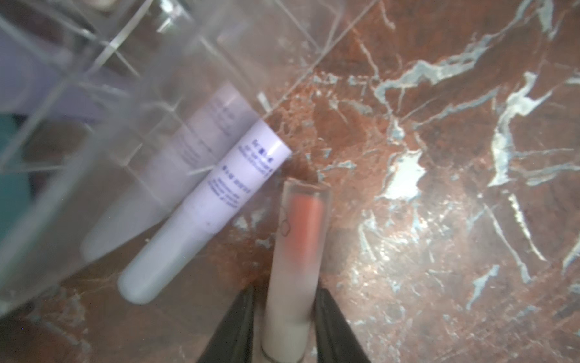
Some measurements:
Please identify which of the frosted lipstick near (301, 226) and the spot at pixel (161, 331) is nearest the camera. I'd say the frosted lipstick near (301, 226).
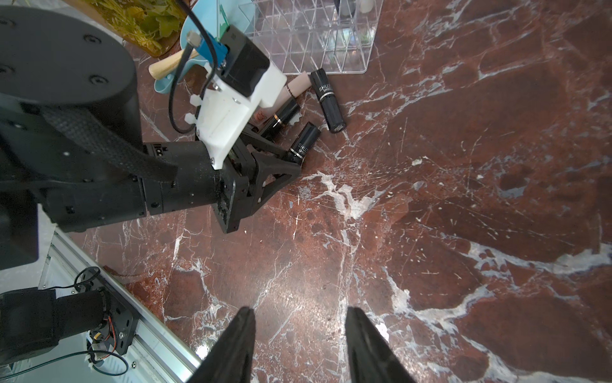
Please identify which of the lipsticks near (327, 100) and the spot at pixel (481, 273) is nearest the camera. I'd say the spot at pixel (481, 273).
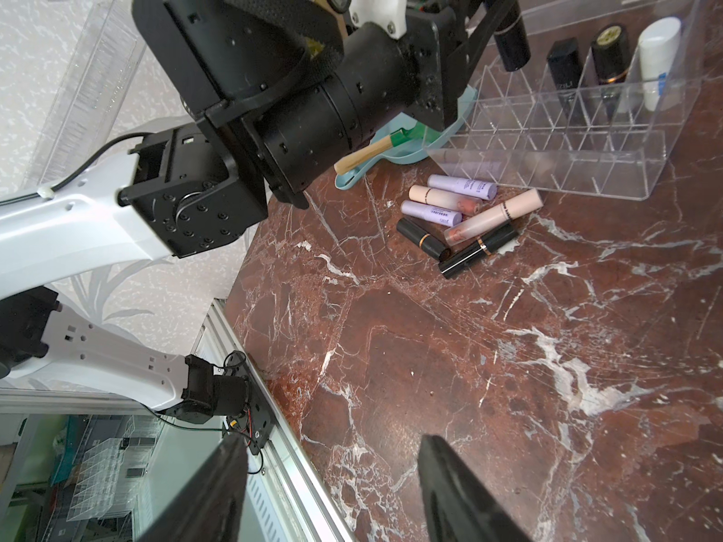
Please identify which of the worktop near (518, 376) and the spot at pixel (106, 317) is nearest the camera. I'd say the worktop near (518, 376).
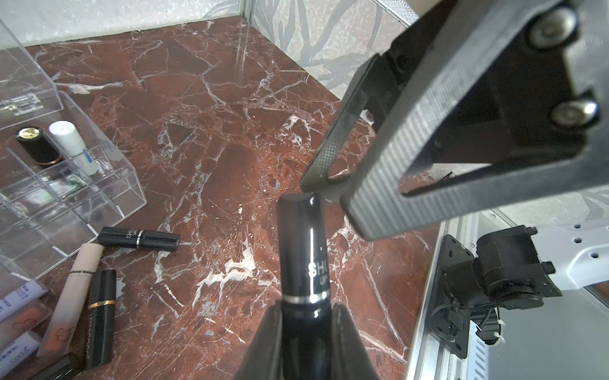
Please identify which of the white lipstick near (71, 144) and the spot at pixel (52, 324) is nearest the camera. I'd say the spot at pixel (52, 324).
